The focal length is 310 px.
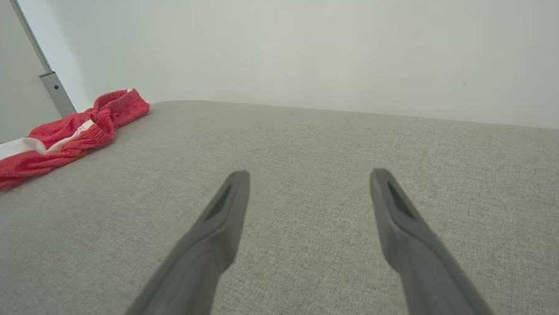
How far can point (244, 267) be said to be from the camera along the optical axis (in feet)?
0.642

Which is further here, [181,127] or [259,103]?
[259,103]

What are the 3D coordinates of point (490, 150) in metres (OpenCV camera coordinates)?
(0.195, -0.008, 0.253)

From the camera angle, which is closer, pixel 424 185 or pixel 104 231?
pixel 424 185

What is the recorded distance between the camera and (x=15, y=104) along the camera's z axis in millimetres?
961

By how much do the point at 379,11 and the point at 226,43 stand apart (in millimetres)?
335

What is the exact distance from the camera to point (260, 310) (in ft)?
0.553

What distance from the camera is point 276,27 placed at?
1.932ft

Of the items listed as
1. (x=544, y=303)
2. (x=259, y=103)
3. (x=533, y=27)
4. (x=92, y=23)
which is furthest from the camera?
(x=92, y=23)

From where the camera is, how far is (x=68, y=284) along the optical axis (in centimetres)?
22.3

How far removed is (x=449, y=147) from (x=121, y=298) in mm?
291

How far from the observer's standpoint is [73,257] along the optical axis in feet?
0.803

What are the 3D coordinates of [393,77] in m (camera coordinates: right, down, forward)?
(0.199, -0.140, 0.507)

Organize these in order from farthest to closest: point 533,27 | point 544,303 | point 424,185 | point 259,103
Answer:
point 259,103 > point 533,27 > point 424,185 > point 544,303

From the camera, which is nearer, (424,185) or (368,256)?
(368,256)

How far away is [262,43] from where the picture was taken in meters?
0.624

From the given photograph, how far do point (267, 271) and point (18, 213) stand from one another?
28.9 centimetres

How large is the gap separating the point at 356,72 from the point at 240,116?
238 millimetres

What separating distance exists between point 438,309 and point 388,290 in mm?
113

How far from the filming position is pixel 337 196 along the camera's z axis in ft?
0.768

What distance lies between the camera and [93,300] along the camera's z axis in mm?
206

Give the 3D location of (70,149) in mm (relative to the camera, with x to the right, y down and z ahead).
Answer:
(-257, -10, 403)

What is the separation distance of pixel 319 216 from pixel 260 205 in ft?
0.170
